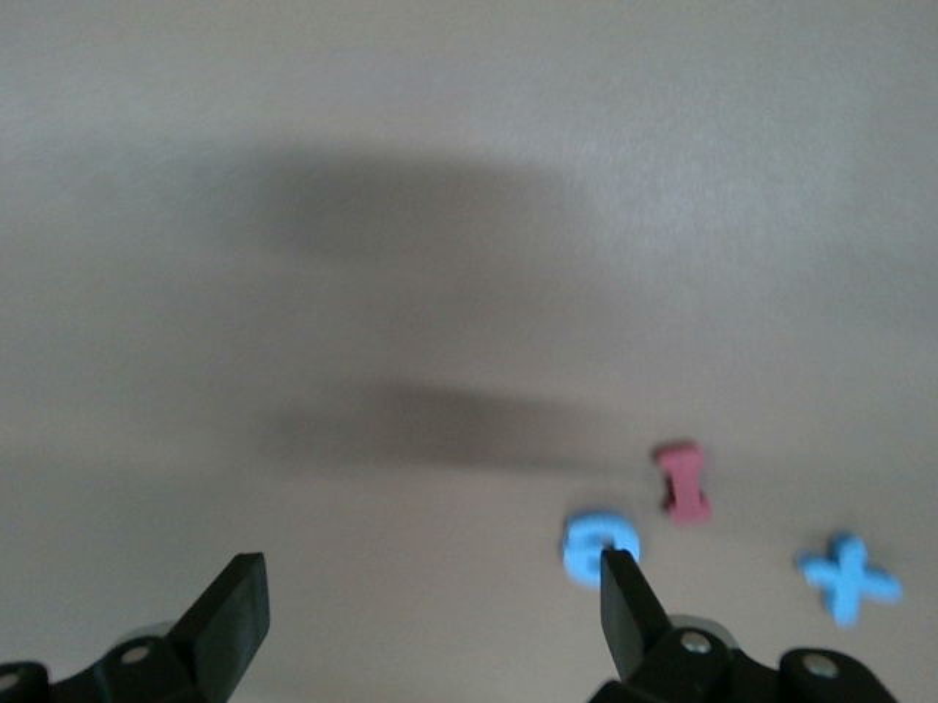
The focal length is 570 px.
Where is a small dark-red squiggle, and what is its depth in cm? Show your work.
Location: (683, 481)
Edge pixels: (675, 443), (691, 523)
Span in pixels = sqrt((691 - 675)**2 + (523 - 443)**2) = 82 px
Actual span ~ 3.4 cm
Distance = focal length * actual span / span in pixels = 570 * 3.4 / 82 = 23.6 cm
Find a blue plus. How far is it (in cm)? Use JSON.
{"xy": [849, 576], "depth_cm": 23.1}
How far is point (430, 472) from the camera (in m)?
0.24
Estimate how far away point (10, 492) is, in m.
0.26
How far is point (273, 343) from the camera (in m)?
0.23
